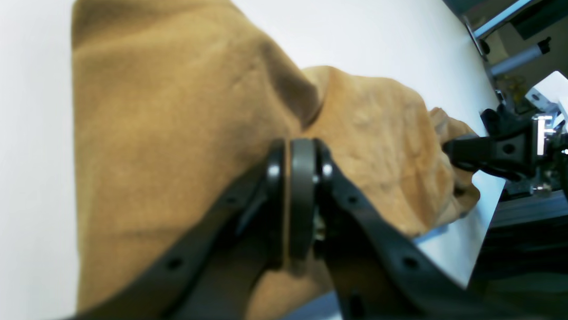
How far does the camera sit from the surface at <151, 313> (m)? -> About 0.051 m
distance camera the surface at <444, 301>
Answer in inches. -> About 2.0 in
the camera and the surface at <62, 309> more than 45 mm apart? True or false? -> True
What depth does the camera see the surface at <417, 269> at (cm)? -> About 6.0 cm
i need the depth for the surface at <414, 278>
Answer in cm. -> About 5.7 cm
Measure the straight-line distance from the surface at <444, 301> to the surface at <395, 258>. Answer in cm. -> About 1.3 cm
